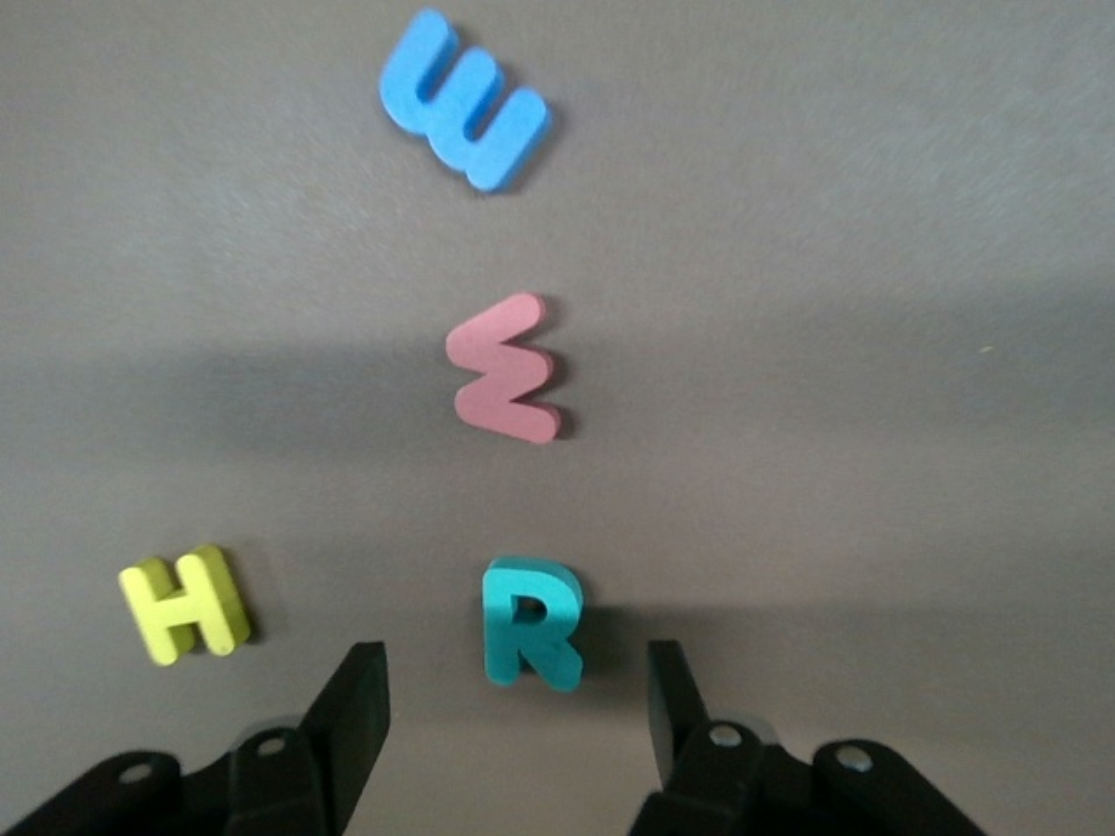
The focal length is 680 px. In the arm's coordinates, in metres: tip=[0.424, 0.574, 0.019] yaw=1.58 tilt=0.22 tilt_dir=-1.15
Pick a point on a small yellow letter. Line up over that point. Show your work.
Small yellow letter: at (206, 601)
Where the gripper would land: (528, 642)
Gap right in the picture ≈ -0.094 m
Gap up in the picture ≈ 0.003 m
Picture right, in the arm's axes = (cos(yaw), sin(yaw)) = (cos(1.58), sin(1.58)) = (-0.009, 1.000)
Picture up, in the arm's axes = (-sin(yaw), cos(yaw)) = (-1.000, -0.009)
Move = gap right · picture right + gap up · picture up = -0.094 · (-0.009, 1.000) + 0.003 · (-1.000, -0.009) = (-0.002, -0.094) m
Goal = tip + move = (0.424, 0.574) + (-0.002, -0.094) = (0.422, 0.480) m
Length of the move = √((-0.002)² + (-0.094)²) = 0.094 m
Lined up already (within 0.02 m)? 0.094 ≥ 0.02, so no
